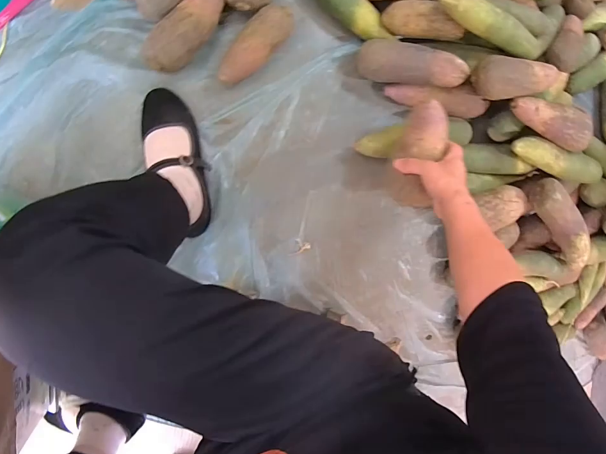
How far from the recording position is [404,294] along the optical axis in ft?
2.326

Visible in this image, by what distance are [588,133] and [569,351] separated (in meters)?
0.609

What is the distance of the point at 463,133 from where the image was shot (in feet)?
1.975

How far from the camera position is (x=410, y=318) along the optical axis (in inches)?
28.36

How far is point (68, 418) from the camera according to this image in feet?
1.940

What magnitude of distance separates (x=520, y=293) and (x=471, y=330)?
2.35 inches

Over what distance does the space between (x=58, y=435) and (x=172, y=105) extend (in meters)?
0.641

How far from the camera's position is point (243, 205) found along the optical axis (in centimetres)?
64.1

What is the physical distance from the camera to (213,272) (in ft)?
2.133

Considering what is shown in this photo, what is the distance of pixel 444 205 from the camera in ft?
1.525

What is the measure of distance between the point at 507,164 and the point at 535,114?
0.119 m

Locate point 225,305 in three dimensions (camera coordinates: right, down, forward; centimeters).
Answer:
(-6.2, 6.1, 30.6)

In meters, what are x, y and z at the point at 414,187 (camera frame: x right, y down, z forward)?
(0.159, -0.059, 0.548)

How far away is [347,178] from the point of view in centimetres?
64.7

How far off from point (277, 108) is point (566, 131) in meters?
0.482

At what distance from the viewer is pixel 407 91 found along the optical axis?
610mm

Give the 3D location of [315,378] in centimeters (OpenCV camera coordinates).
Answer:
(0.9, 12.8, 31.6)
